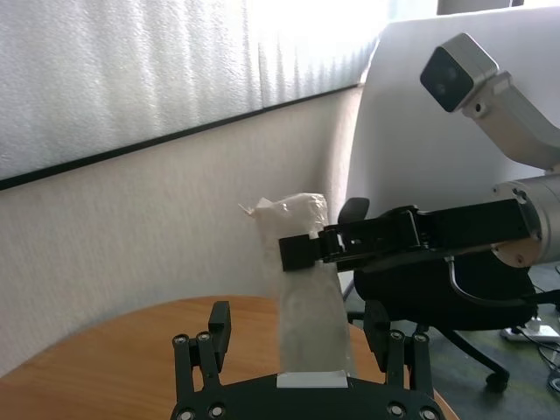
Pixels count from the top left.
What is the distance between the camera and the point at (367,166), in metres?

About 1.317 metres.

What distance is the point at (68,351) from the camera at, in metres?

About 0.477 metres.

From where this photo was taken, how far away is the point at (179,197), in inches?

About 26.0 inches.

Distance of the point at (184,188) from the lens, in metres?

About 0.666 metres.

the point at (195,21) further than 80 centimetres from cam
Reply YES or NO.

NO.

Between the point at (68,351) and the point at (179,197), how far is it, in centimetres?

About 30.8 centimetres.

